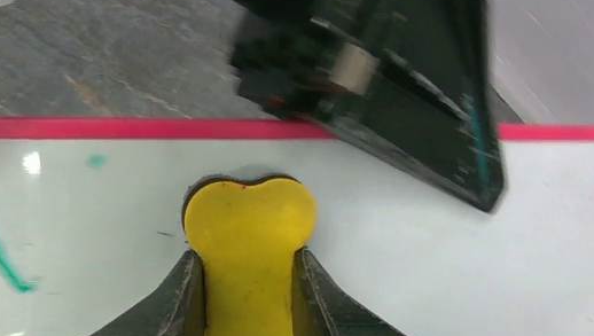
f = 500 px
depth of the spot at pixel (224, 125):
153 mm
the spot at pixel (103, 270) range from camera:
148 mm
the spot at pixel (348, 95) camera depth:
133 mm
depth reading for the spot at pixel (110, 266):
149 mm
distance from camera to the spot at pixel (463, 7):
155 mm
estimated depth of the spot at pixel (151, 91):
385 mm
the spot at pixel (395, 37) depth estimate:
139 mm
